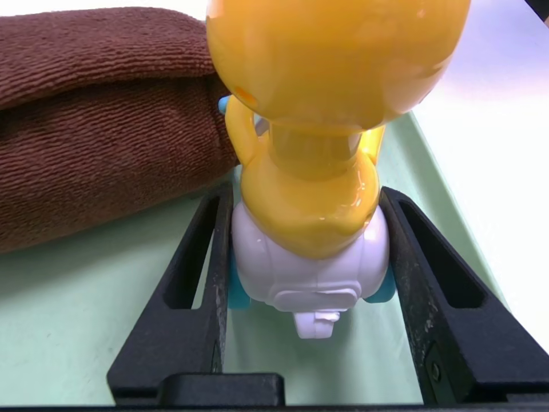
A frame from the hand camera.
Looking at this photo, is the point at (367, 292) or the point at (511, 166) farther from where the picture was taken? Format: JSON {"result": "point at (511, 166)"}
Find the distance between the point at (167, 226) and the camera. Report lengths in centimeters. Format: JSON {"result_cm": 15.8}
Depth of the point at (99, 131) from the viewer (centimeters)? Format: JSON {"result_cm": 11.3}
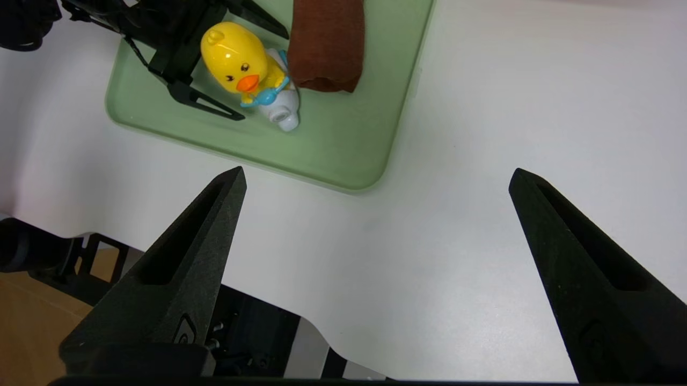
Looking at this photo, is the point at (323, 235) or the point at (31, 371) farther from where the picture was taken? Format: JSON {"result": "point at (31, 371)"}
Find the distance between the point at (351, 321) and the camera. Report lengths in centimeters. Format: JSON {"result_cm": 35.7}
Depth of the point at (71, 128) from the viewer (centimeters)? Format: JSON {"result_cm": 47.8}
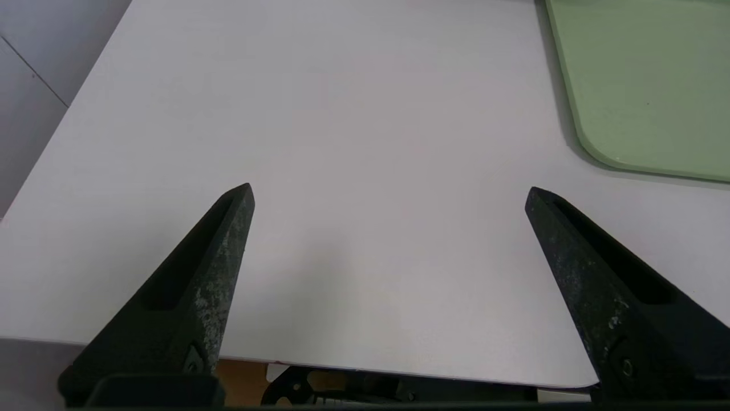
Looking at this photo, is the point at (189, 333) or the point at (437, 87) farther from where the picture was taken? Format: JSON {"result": "point at (437, 87)"}
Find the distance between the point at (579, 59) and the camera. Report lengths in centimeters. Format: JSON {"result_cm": 36.4}
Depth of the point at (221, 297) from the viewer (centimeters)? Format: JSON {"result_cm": 9.2}
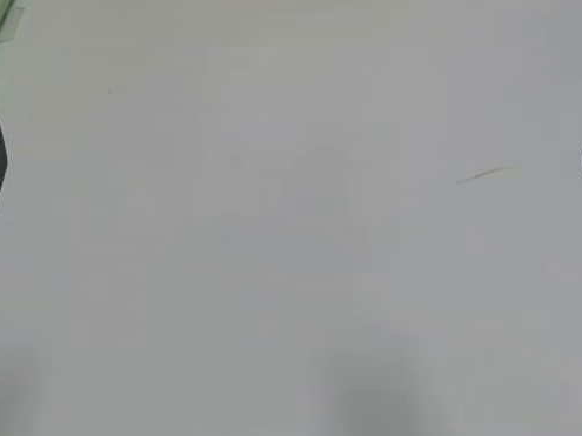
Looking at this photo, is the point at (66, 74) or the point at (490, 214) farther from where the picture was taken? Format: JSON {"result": "point at (66, 74)"}
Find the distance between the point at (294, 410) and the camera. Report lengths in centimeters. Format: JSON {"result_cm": 21.0}
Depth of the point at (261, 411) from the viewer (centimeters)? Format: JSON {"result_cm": 20.8}
